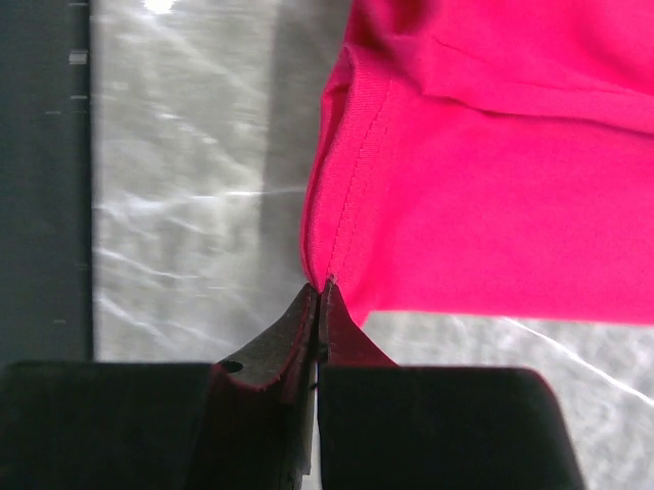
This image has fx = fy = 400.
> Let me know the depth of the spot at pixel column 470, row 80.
156 millimeters.
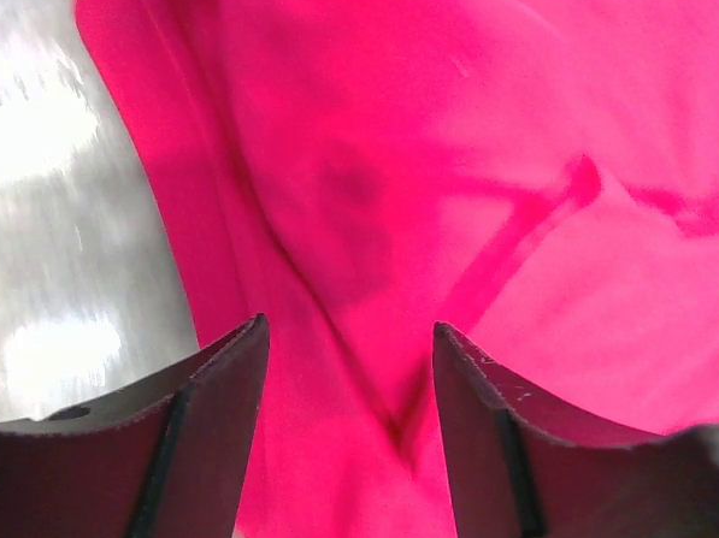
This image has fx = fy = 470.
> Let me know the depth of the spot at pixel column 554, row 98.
199 millimeters.
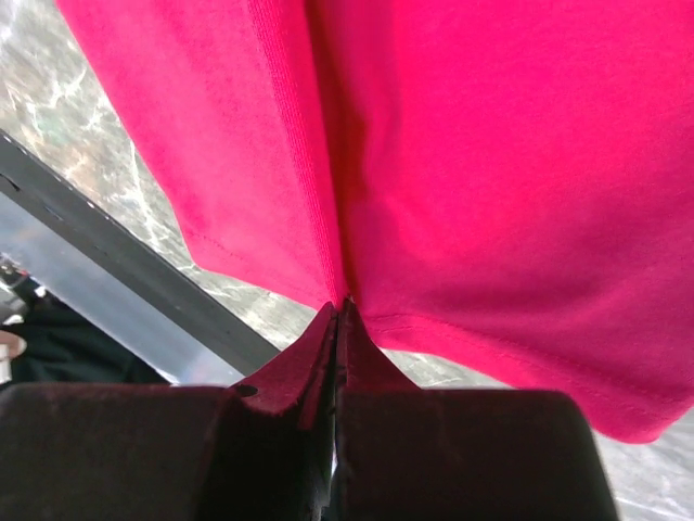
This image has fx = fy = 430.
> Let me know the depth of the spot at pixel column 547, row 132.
95 millimeters.
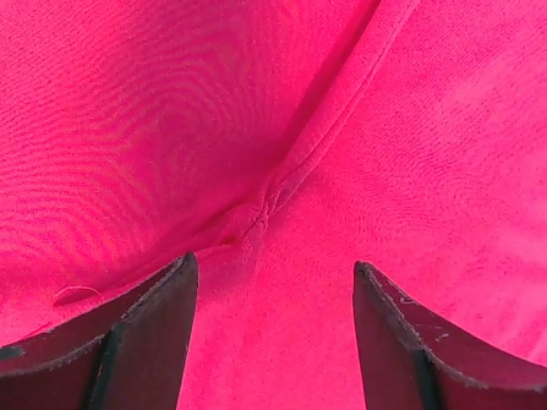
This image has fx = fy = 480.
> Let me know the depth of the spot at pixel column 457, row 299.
229 millimeters.
